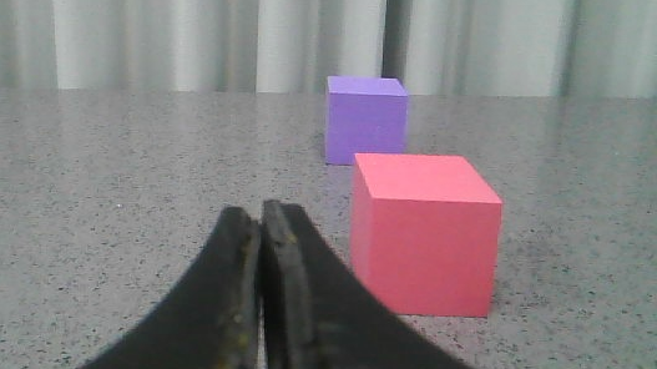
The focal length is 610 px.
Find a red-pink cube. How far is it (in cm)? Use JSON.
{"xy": [425, 212], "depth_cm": 28.4}
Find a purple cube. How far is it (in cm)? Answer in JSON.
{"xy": [367, 109], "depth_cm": 47.9}
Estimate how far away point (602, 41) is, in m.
0.744
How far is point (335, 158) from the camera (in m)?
0.492
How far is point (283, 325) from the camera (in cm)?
8.4
